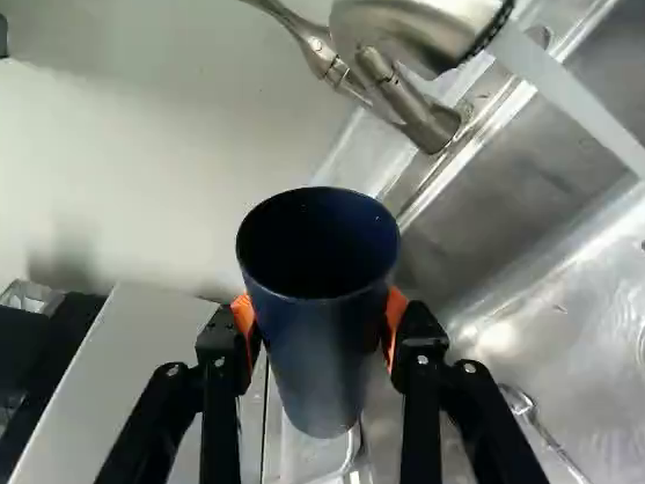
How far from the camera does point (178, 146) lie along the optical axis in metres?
0.425

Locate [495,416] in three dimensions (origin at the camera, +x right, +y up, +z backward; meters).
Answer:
(0.062, -0.063, -0.100)

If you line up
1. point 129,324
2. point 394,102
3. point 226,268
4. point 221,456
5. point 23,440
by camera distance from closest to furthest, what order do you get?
point 221,456
point 394,102
point 23,440
point 129,324
point 226,268

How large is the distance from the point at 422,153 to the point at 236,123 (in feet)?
0.884

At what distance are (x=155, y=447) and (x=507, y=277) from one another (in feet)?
1.485

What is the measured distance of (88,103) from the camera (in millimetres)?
375

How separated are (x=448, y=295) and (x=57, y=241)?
713 mm

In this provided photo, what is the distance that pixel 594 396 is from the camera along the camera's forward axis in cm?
30.4

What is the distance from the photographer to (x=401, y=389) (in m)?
0.130

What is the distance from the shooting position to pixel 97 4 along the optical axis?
0.310 metres

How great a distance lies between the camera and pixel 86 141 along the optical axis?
40.7cm

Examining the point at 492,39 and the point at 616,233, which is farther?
the point at 616,233

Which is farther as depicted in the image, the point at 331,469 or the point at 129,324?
the point at 129,324

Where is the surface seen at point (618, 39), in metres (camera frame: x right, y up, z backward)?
(0.268, 0.183, -0.241)

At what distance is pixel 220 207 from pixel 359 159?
261 millimetres

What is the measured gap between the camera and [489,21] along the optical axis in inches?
3.50

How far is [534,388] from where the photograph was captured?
1.159ft
